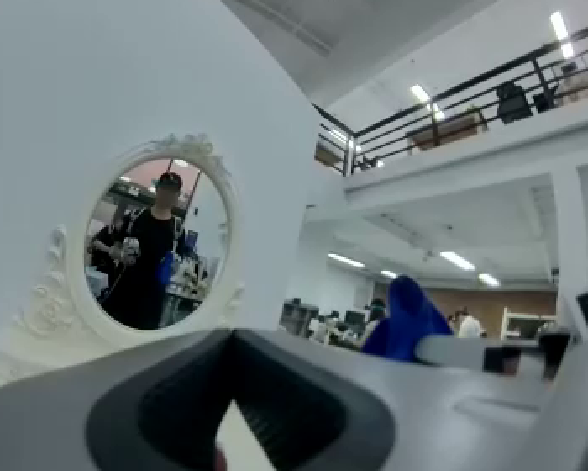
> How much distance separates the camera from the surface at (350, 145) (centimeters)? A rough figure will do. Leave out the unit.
380
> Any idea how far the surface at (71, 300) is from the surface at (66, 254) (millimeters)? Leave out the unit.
133
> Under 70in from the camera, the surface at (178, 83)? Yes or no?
Yes
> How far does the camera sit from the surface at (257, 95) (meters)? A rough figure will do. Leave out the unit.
0.97
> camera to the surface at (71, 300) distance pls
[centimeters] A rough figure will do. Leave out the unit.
53
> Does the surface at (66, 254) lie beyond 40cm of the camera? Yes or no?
Yes
